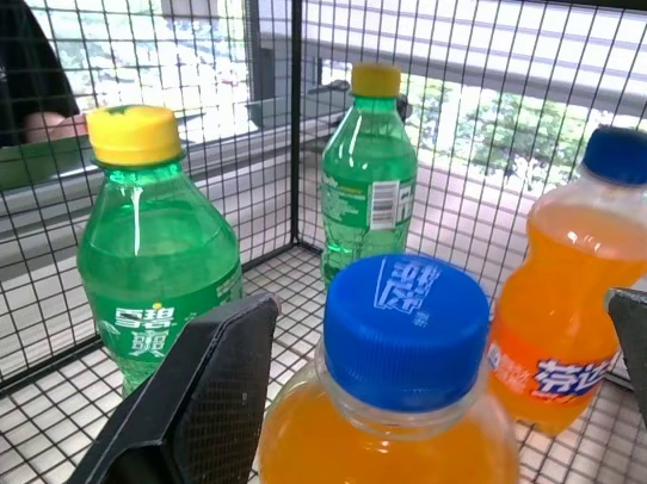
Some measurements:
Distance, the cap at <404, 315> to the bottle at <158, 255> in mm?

128

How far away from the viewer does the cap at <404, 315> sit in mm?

78

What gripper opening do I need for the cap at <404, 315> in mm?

28

